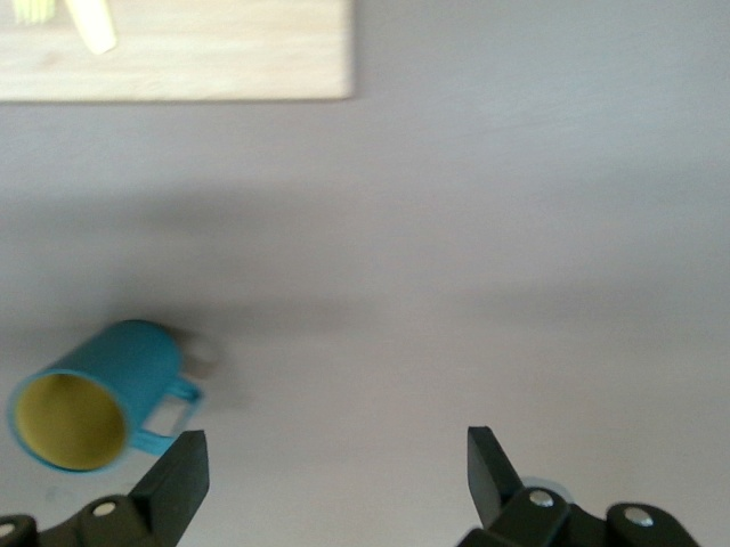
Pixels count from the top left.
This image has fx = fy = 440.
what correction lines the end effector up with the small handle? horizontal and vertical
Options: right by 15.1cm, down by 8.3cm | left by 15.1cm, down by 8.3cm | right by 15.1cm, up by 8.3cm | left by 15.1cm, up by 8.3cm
left by 15.1cm, down by 8.3cm

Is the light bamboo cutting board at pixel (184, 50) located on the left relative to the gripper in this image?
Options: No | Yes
Yes

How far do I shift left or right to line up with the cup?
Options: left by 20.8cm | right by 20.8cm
left by 20.8cm

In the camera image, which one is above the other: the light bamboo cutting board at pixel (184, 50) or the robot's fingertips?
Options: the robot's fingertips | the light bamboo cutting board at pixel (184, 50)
the light bamboo cutting board at pixel (184, 50)

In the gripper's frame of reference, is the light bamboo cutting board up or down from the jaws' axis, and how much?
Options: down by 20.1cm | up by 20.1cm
up by 20.1cm

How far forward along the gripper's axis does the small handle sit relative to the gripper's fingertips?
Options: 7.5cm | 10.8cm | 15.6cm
15.6cm

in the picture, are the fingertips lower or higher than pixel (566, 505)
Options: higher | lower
higher

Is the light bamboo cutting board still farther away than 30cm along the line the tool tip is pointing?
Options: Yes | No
No

